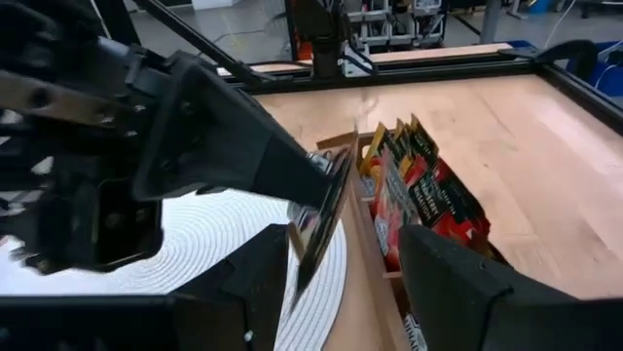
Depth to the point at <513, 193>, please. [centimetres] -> 31.6
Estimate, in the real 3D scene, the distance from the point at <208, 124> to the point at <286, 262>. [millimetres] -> 71
